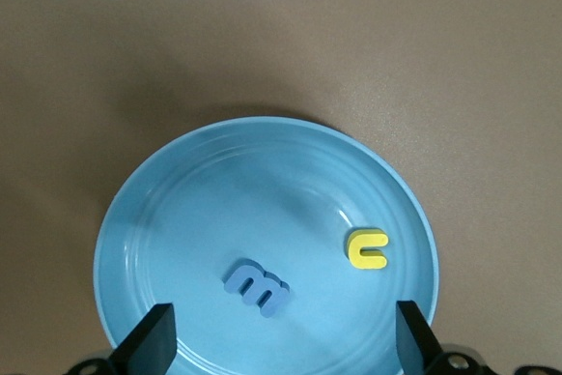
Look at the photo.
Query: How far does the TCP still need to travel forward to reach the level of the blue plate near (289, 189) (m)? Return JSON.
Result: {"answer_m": 0.07}
